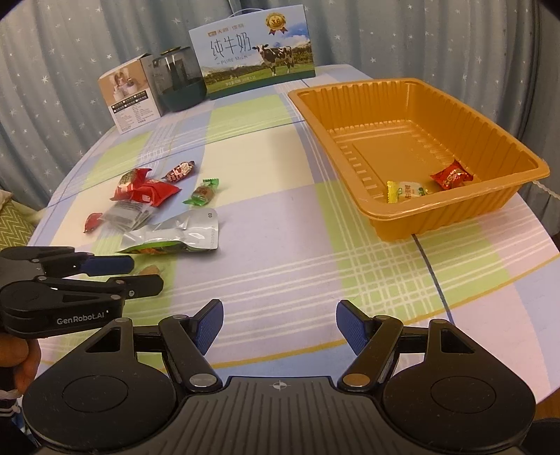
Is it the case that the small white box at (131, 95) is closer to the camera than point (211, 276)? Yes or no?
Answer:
No.
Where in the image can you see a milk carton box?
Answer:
(254, 65)
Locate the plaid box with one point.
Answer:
Can't see any plaid box.
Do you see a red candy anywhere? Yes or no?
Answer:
Yes.
